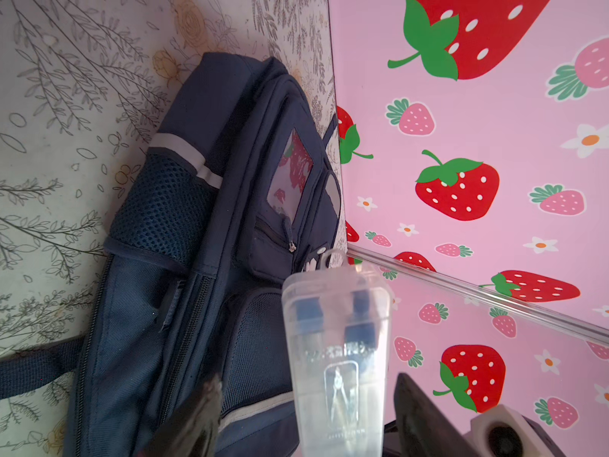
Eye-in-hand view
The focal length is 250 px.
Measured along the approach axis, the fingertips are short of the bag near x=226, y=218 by 4.8 in.
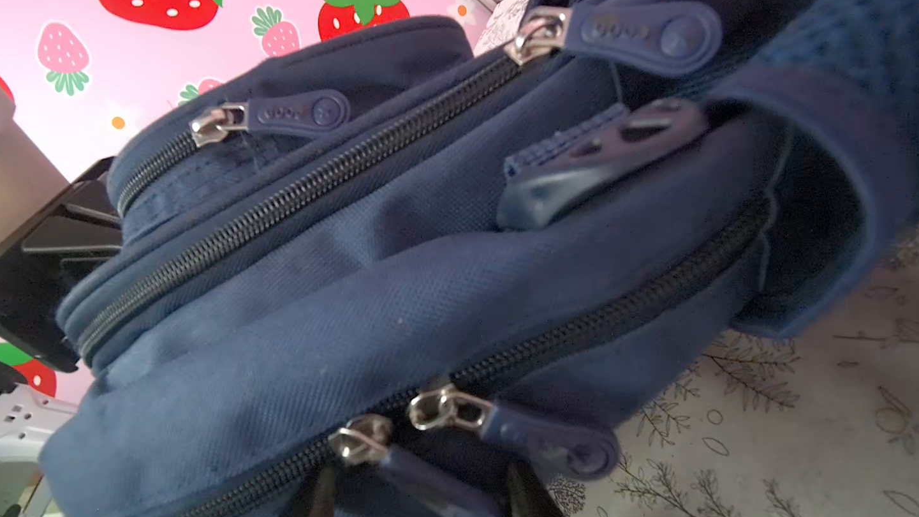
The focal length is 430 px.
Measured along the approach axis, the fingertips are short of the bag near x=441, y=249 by 1.0 in.
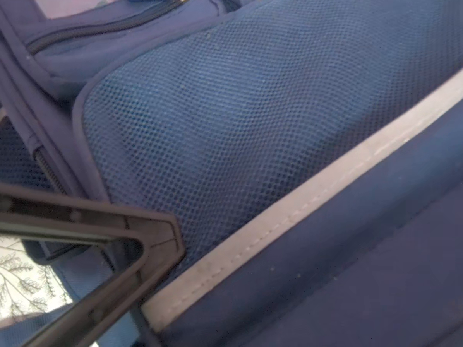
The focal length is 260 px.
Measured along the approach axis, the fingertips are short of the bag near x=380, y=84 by 2.2 in.
